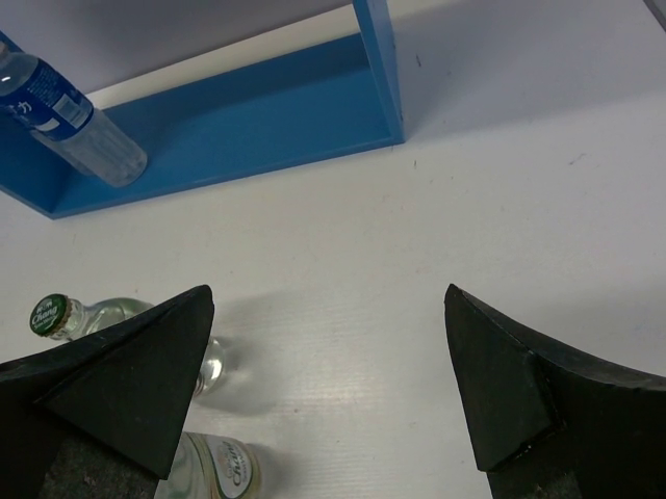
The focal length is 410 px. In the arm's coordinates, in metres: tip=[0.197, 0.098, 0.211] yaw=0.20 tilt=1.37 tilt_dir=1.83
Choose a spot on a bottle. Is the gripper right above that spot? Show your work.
Bottle: at (37, 98)
Where the gripper would land: (418, 388)
Gap right in the image ≈ -0.345 m
Gap up in the image ≈ 0.280 m
Image right, in the arm's axes = (cos(yaw), sin(yaw)) = (cos(0.20), sin(0.20)) = (0.980, 0.199)
Image up, in the arm's axes = (-sin(yaw), cos(yaw)) = (-0.199, 0.980)
Move = gap right * image right + gap up * image up = -0.345 * (0.980, 0.199) + 0.280 * (-0.199, 0.980) = (-0.394, 0.206) m
Target = tip + move = (0.197, 0.098) + (-0.394, 0.206) = (-0.197, 0.304) m
Length of the move = sqrt((-0.394)^2 + 0.206^2) = 0.445 m
Lined up (within 0.02 m)? 0.445 >= 0.02, so no
